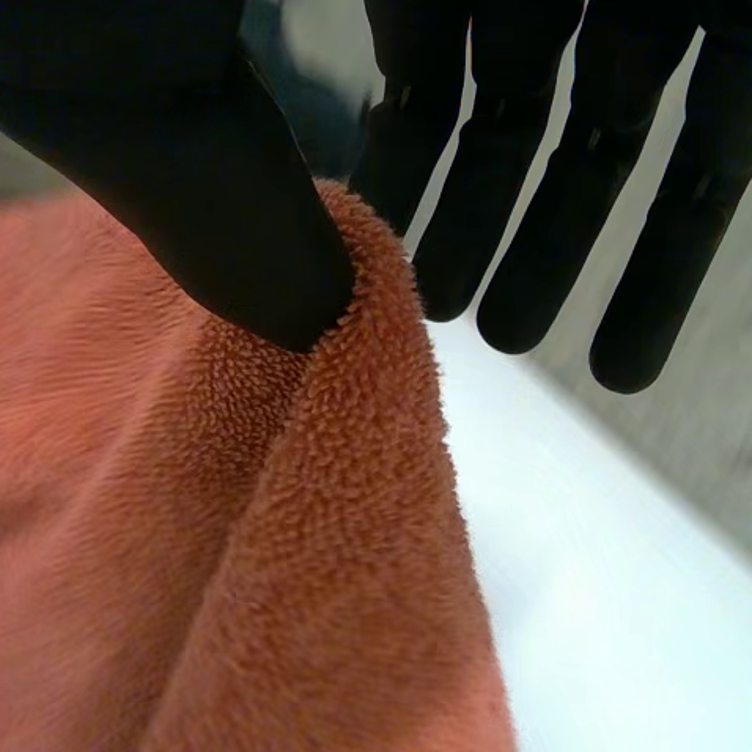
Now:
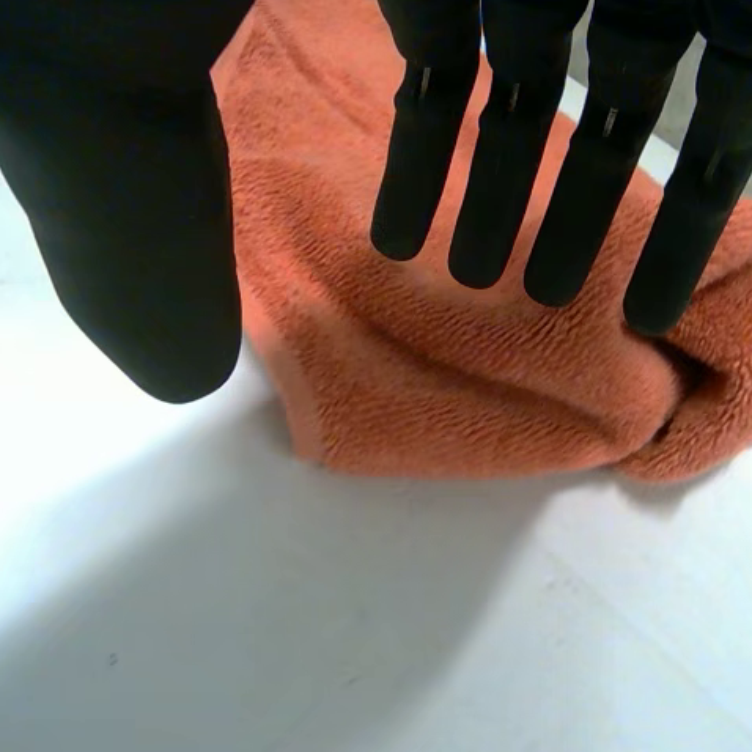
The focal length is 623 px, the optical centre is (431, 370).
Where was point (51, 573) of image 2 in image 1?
out of view
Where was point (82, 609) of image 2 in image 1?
out of view
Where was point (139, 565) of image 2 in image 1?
out of view
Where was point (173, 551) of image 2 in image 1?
out of view
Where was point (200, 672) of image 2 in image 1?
out of view
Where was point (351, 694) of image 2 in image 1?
out of view
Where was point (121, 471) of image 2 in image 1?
out of view
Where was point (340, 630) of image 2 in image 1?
out of view
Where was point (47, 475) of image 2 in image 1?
out of view
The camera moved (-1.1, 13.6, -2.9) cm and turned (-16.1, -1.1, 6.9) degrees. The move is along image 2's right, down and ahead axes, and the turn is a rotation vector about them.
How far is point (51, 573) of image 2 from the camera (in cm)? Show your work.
In image 1: out of view, so can't triangulate
Estimated depth ≈ 12.5 cm
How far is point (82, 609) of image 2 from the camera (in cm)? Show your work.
In image 1: out of view, so can't triangulate
Estimated depth ≈ 12.4 cm
